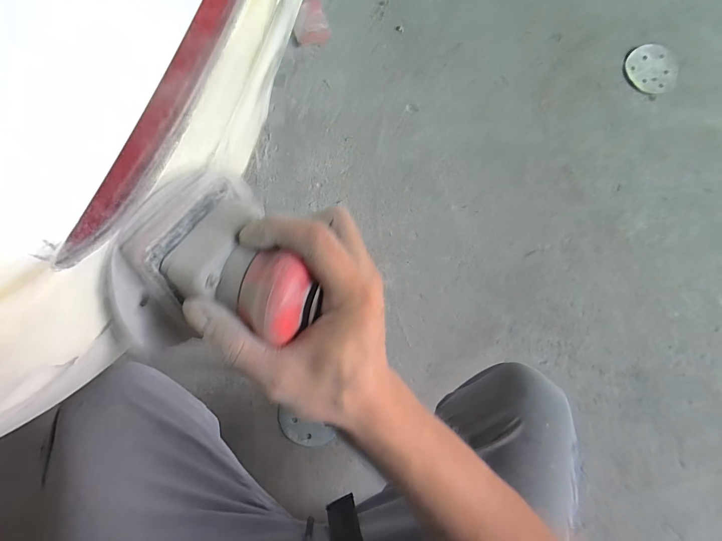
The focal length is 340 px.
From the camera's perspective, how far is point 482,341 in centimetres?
67.2

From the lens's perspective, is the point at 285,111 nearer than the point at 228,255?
No

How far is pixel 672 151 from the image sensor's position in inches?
29.01

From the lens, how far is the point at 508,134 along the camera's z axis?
0.72 m

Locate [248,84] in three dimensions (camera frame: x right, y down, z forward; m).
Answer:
(-0.074, -0.122, 0.224)

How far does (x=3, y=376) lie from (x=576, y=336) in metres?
0.79

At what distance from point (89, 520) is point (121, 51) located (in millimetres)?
403

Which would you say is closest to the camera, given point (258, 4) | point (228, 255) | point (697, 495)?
point (228, 255)

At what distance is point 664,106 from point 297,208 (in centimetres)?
83.5

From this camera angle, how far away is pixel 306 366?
0.18 m

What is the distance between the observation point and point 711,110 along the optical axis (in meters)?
0.71

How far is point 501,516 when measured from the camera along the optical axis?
0.23 metres

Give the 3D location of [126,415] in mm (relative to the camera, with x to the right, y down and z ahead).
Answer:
(-256, 158, 371)

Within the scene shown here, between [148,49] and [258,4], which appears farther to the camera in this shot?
[258,4]

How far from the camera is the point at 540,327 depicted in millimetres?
673

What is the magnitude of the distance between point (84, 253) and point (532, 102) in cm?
83.5

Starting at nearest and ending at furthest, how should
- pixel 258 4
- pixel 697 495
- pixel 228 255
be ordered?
pixel 228 255
pixel 258 4
pixel 697 495

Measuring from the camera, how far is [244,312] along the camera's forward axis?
0.18 meters

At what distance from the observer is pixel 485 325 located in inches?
26.56

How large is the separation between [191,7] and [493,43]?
2.533 feet

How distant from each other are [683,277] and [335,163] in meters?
0.75

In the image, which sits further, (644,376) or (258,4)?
(644,376)

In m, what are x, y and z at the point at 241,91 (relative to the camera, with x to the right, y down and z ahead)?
(-0.075, -0.114, 0.215)
